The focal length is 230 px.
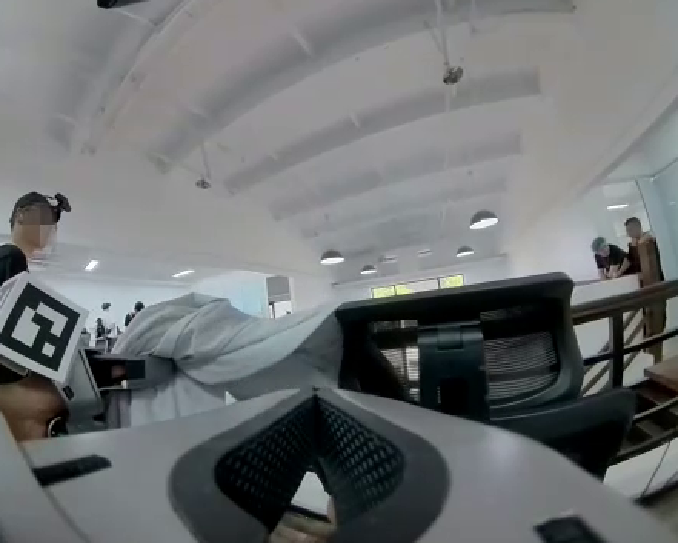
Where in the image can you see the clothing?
[222,339]

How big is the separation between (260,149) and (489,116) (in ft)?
11.253

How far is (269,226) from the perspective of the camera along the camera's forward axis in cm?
524.8

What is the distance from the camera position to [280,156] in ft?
11.413

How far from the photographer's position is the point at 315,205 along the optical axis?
16.019ft

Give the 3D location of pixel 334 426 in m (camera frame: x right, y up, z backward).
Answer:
(-0.001, -0.066, -0.087)

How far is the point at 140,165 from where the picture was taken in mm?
2726

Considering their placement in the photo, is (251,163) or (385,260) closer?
(251,163)

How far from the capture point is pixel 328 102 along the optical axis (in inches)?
102.83

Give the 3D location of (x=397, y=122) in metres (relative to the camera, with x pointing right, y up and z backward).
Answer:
(0.863, 2.122, -3.013)

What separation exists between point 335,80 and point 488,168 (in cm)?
313.9

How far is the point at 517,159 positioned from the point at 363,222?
11.226 ft

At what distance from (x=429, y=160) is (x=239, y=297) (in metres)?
5.521

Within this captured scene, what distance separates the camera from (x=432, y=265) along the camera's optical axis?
6.263 meters

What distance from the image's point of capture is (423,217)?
17.676 ft

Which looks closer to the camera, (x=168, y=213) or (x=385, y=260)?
(x=168, y=213)

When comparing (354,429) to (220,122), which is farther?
(220,122)

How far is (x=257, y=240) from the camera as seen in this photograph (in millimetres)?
5064
